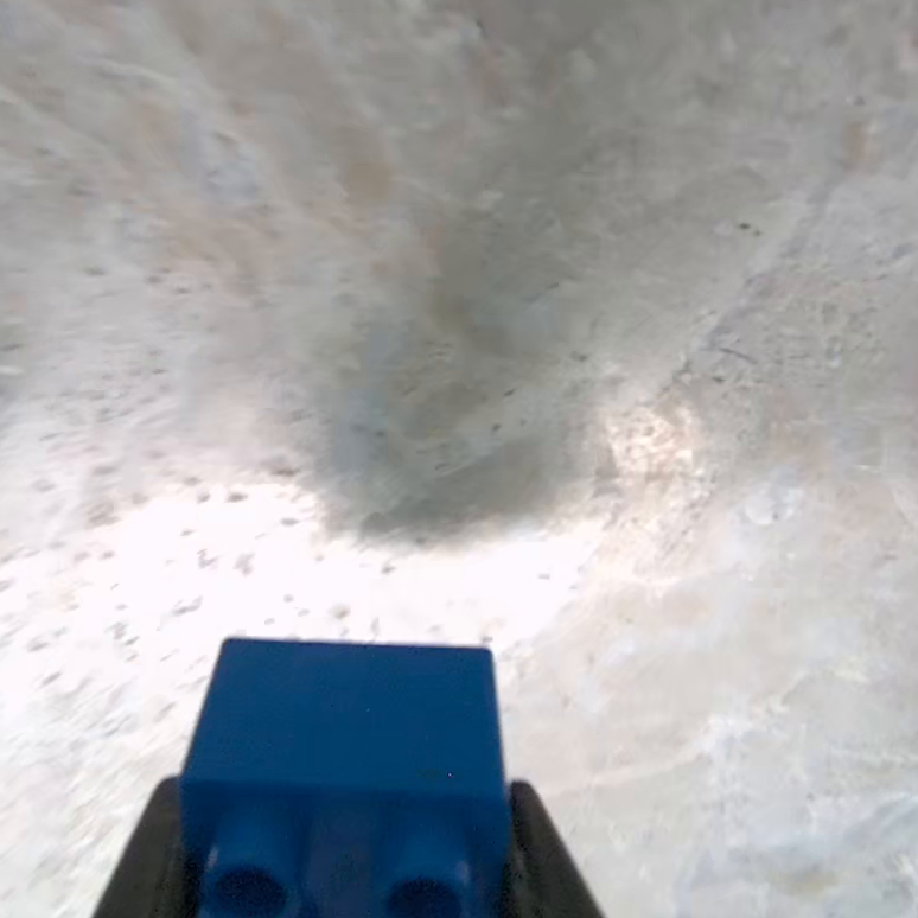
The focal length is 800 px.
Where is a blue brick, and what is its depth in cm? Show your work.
Position in the image: (343, 777)
Endpoints: (184, 839), (505, 852)
Size in the image = √((505 - 184)² + (852 - 839)²) = 321 px
Physical size ≈ 3.1 cm
Distance from the camera = focal length · physical size / size in the image = 800 · 3.1 / 321 = 7.7 cm
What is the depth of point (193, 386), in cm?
12.5
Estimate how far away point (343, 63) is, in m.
0.11
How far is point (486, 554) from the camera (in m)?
0.13
